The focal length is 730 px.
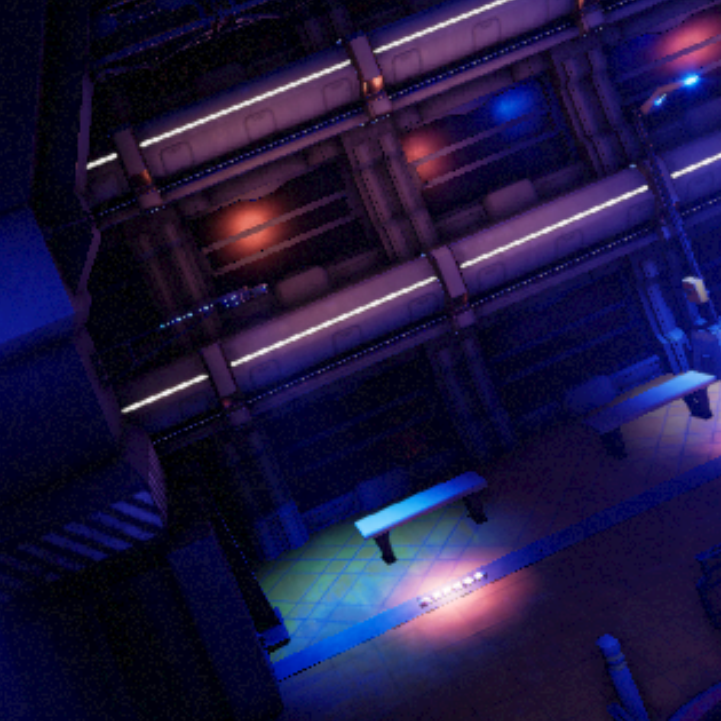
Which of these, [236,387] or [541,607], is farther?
[236,387]

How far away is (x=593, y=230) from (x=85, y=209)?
10.5 meters

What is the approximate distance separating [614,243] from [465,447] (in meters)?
5.41

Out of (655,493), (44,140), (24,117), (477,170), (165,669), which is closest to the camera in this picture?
(24,117)

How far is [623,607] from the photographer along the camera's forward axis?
37.5ft

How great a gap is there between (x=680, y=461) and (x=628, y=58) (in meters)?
8.98

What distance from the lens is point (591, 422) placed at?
15349mm

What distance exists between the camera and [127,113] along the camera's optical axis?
45.3 ft

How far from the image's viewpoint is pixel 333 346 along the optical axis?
15.1m

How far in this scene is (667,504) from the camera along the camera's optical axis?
1343 centimetres

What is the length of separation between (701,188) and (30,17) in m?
14.0

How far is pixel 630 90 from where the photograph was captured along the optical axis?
17.4 meters

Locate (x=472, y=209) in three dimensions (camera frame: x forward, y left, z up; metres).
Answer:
(16.50, -2.33, 3.42)

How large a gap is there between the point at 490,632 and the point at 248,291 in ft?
20.4

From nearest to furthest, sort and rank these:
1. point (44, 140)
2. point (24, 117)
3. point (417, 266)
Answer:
point (24, 117) → point (44, 140) → point (417, 266)

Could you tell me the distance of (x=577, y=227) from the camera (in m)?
16.1

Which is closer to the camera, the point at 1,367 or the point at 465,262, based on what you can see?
the point at 1,367

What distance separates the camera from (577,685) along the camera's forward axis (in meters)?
10.3

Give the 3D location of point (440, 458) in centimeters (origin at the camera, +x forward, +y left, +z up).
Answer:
(1712, -156, -199)

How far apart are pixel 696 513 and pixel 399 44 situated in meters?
9.71

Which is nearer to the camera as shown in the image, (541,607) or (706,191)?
(541,607)

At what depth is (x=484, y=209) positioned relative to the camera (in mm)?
16579

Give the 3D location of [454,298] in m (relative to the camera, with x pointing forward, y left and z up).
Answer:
(15.49, -1.77, 1.37)
